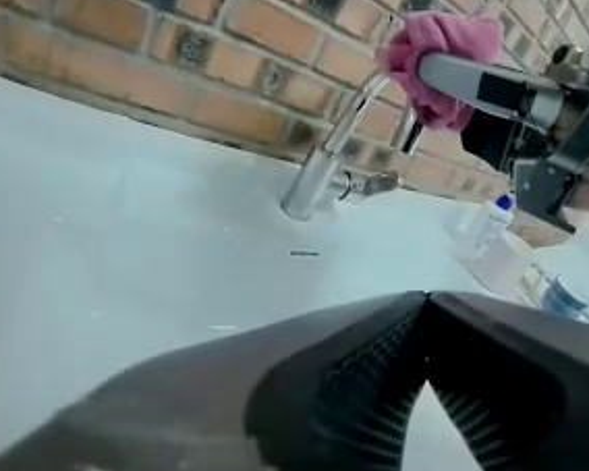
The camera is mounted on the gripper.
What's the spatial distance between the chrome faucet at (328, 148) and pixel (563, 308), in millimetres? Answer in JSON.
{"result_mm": 461}
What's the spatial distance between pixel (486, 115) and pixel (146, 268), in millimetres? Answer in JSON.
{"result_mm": 358}
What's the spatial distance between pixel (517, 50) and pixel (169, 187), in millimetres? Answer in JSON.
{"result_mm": 603}
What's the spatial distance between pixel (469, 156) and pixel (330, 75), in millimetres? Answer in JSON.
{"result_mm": 363}
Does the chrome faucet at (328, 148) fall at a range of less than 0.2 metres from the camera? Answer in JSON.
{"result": false}
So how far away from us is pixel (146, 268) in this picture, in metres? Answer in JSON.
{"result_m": 0.344}
